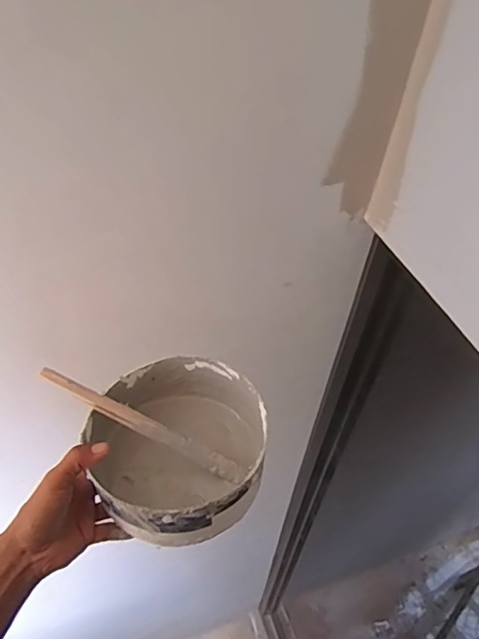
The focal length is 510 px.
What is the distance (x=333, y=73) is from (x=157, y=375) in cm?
36.7

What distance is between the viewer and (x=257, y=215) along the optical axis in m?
0.64

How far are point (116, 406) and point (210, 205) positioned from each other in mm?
261

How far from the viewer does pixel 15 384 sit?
69.7cm

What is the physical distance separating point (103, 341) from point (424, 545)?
7.173 ft

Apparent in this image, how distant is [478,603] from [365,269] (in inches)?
91.50

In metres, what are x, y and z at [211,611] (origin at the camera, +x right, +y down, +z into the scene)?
(-0.106, 1.104, 1.938)

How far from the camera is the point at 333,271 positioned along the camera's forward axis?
2.362 ft

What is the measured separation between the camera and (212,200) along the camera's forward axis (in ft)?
2.00

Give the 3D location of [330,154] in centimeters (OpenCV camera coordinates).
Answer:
(10.5, -19.1, 59.2)

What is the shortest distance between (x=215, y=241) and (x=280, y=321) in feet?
0.58

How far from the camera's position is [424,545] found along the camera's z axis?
2353 mm

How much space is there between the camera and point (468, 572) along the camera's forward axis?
2.29 m

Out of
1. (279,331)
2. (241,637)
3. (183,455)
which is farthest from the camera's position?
(241,637)

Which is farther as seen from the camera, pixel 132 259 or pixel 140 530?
pixel 132 259

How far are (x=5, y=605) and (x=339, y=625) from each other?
7.186 feet

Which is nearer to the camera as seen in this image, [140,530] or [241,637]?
[140,530]

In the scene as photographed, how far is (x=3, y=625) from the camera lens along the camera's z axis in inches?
17.47

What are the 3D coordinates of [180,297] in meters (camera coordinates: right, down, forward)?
(-0.082, -0.030, 0.711)

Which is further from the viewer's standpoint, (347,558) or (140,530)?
(347,558)

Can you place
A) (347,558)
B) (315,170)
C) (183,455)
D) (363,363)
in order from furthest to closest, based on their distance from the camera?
(347,558) > (363,363) > (315,170) > (183,455)

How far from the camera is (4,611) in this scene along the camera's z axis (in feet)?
1.45

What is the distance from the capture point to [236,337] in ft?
2.56
